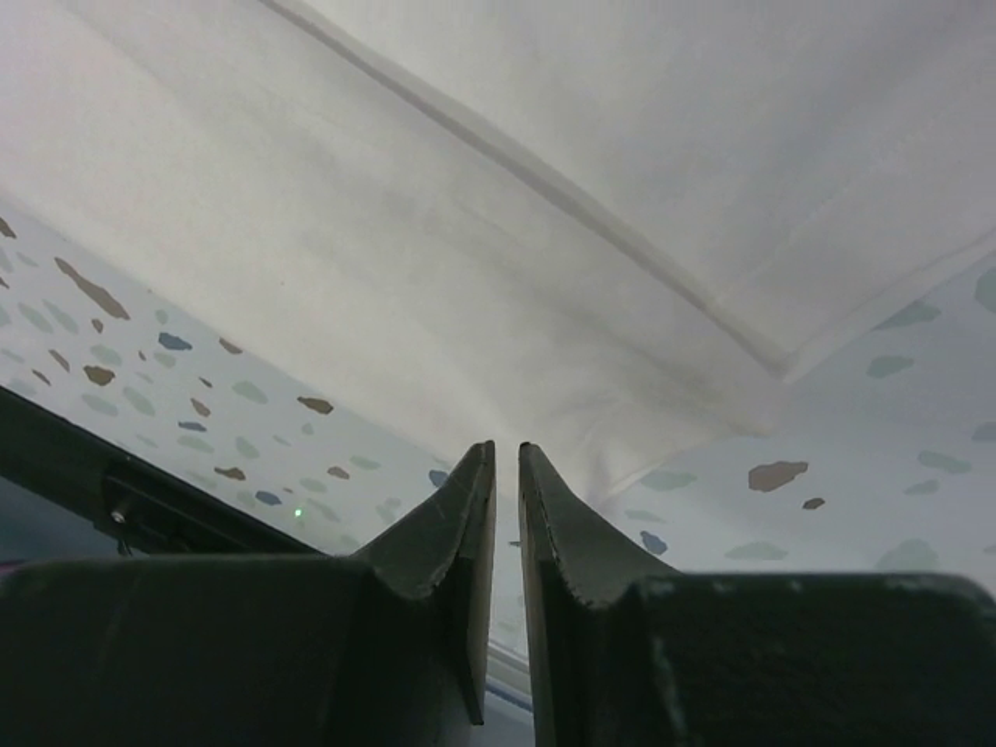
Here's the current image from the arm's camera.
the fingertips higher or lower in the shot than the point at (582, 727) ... higher
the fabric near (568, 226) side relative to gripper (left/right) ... right
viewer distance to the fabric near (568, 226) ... 15.3 centimeters
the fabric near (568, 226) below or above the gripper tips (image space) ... above
